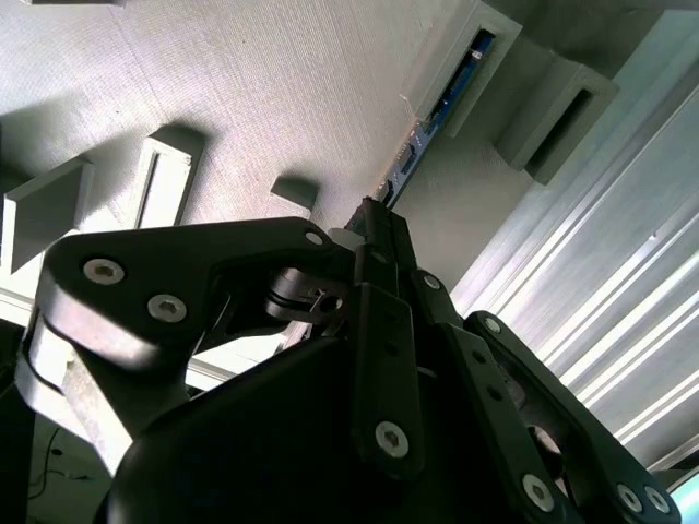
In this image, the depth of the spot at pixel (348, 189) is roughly 17.1 cm.
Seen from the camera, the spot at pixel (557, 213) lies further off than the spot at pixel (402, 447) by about 11.2 cm.
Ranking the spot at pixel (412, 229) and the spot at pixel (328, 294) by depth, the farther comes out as the spot at pixel (412, 229).
